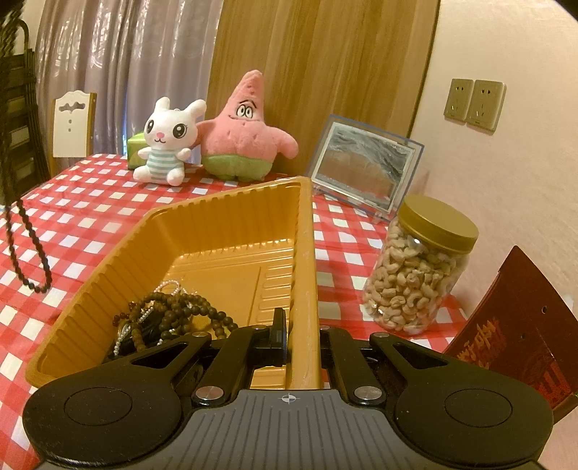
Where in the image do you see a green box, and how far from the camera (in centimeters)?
[136,148], 50.1 centimeters

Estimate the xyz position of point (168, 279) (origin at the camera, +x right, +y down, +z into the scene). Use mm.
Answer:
(-126, 31, 262)

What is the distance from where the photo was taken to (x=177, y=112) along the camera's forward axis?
1.460 ft

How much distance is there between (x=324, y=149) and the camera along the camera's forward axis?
546mm

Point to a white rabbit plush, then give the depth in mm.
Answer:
[166,145], 448 mm

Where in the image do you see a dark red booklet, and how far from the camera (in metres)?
[513, 325], 0.116 metres

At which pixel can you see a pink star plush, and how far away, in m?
[246,134], 0.484 m

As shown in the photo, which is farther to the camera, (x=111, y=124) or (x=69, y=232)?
(x=111, y=124)

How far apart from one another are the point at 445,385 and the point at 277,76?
63.0 centimetres

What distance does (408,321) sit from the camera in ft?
0.89

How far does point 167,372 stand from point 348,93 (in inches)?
24.92

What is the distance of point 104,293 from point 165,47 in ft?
5.08

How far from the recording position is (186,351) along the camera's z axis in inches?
2.91

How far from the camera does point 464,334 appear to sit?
0.17 meters

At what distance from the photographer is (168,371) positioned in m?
0.06

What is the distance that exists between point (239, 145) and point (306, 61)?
0.26 metres

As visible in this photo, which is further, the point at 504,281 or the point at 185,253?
the point at 185,253

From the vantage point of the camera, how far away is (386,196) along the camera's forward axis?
1.635 feet

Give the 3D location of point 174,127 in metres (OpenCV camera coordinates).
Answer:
(-0.215, -0.230, 0.437)

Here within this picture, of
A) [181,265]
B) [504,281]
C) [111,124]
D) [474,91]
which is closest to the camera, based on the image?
[504,281]

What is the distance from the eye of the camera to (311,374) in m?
0.09
